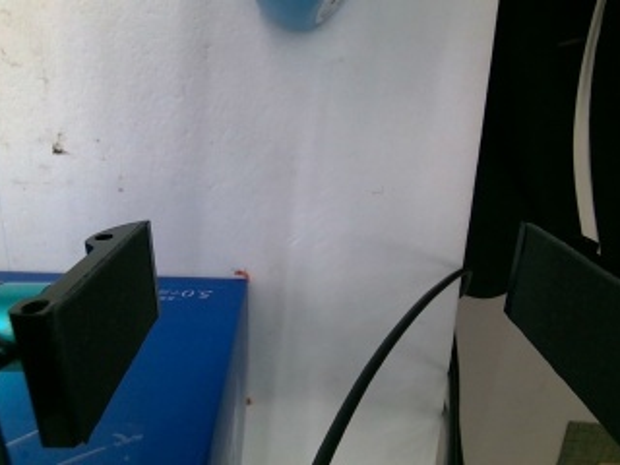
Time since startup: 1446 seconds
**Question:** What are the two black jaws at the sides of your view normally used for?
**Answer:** They are used for gripping and holding objects.

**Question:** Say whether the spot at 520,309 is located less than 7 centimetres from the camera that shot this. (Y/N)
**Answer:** N

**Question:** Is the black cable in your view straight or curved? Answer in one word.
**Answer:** Curved

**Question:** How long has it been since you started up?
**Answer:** It has been 1446 seconds since I started up.

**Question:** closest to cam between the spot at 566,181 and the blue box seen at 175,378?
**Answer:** the blue box seen at 175,378

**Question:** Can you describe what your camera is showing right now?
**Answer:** Two black gripper jaws frame a scuffed white surface, with a blue box at the lower left, a black cable running up from the bottom, part of a blue object at the top and dark material on the right.

